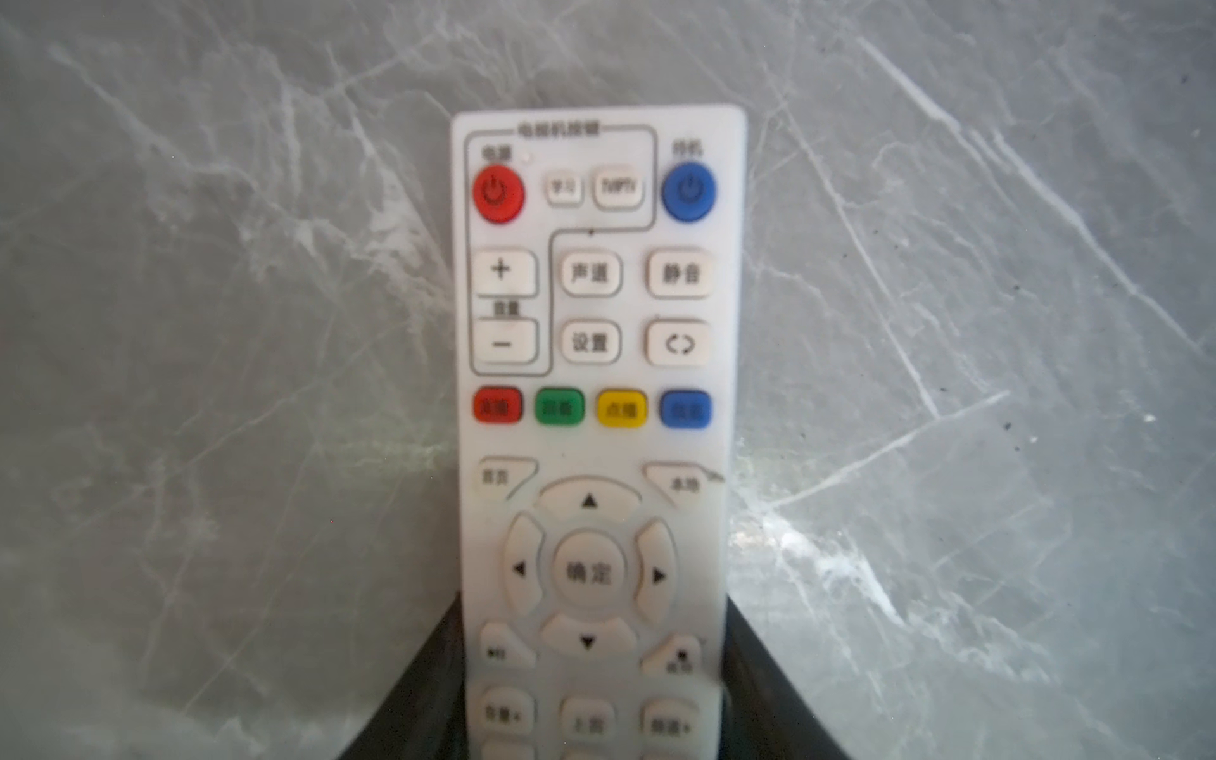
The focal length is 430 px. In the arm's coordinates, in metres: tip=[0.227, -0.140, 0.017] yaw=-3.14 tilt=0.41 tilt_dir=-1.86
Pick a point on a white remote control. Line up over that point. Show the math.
White remote control: pixel (597, 199)
Spot straight below the gripper: (588, 618)
Error right in the picture ≈ -0.001 m
Error up in the picture ≈ 0.078 m
Picture right, in the arm's axes = (cos(yaw), sin(yaw)) = (cos(-3.14), sin(-3.14)) = (-1.000, -0.002)
Picture up, in the arm's axes = (-sin(yaw), cos(yaw)) = (0.002, -1.000)
Move = error right · picture right + error up · picture up = -0.001 · (-1.000, -0.002) + 0.078 · (0.002, -1.000) = (0.001, -0.078) m
New position = tip + move = (0.227, -0.140) + (0.001, -0.078) = (0.228, -0.218) m
Length of the move = √(0.001² + (-0.078)²) = 0.078 m
Lined up before the move (within 0.02 m)? 0.078 ≥ 0.02, so no
